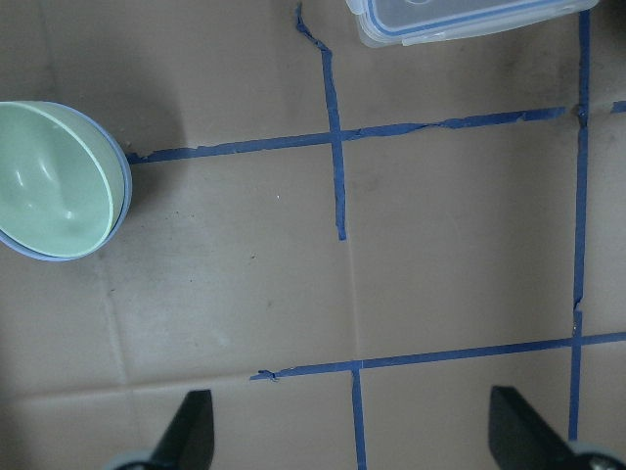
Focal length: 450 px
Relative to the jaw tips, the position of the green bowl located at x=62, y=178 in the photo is higher.
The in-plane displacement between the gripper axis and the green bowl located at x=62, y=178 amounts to 9.8 inches left and 3.4 inches up.
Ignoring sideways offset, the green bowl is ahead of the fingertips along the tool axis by 10.6 inches.
